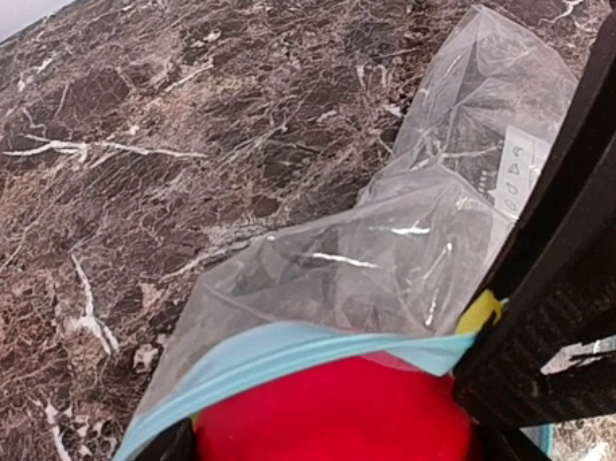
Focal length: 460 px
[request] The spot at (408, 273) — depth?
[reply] 24.8 cm or so.
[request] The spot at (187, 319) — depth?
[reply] 24.0 cm or so.
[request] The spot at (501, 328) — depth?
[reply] 7.7 cm or so.
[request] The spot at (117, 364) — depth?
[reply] 23.0 cm or so.
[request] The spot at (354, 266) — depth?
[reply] 25.3 cm or so.
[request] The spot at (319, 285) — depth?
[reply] 25.0 cm or so.
